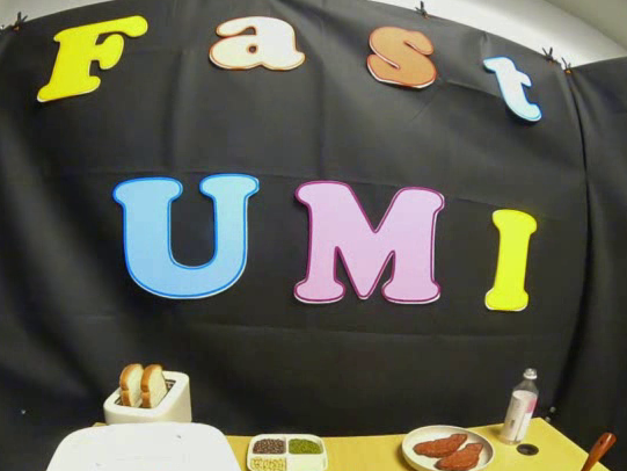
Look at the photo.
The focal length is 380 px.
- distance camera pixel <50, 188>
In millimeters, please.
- 744 millimeters
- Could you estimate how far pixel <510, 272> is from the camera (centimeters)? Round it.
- 89 centimeters
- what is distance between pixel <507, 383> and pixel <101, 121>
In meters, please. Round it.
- 1.33 meters
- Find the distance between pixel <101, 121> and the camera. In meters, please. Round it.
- 0.78 meters
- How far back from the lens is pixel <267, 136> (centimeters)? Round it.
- 83 centimeters
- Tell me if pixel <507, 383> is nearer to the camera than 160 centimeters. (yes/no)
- yes
